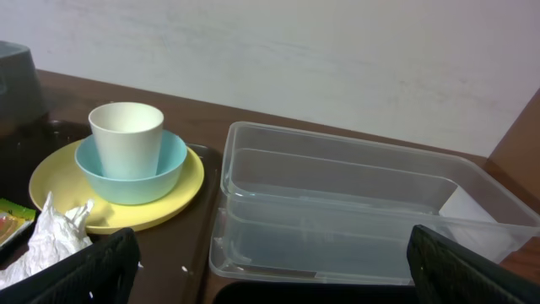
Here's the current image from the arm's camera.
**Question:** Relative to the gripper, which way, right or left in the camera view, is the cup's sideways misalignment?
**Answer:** Left.

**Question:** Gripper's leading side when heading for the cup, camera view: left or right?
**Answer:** Left.

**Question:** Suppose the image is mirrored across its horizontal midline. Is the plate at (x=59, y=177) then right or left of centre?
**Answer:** Left.

